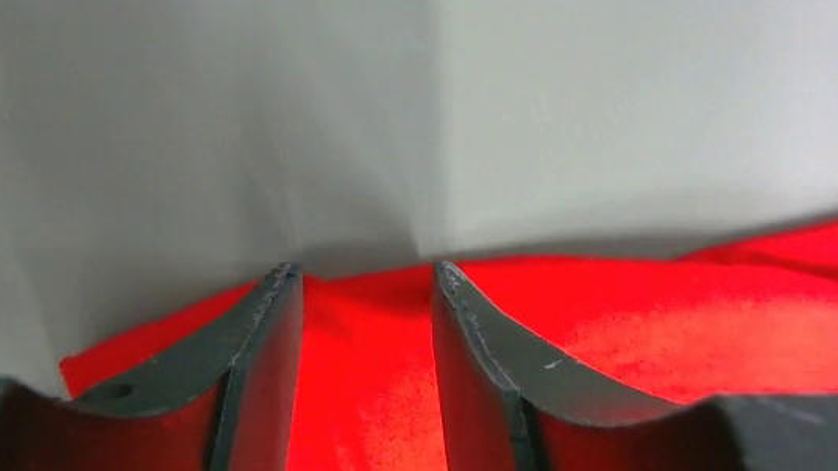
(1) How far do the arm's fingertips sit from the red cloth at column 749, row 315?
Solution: 11.0 centimetres
